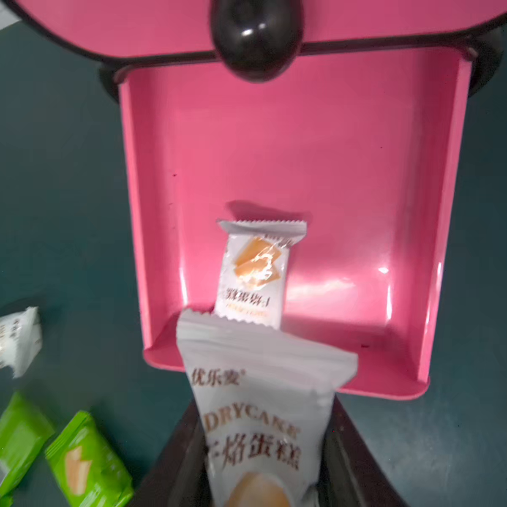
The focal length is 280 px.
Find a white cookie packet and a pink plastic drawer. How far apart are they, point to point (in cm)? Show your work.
White cookie packet: at (250, 300), depth ≈ 17.6 cm
Pink plastic drawer: at (332, 146), depth ≈ 16.6 cm
Difference in the image plane ≈ 9.8 cm
Depth difference = 17.6 - 16.6 = 1.0 cm
Total distance = √(difference in the image plane² + depth difference²) = √(9.8² + 1.0²) = 9.9 cm
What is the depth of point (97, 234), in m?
0.269
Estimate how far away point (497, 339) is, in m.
0.206
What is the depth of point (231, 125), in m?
0.172
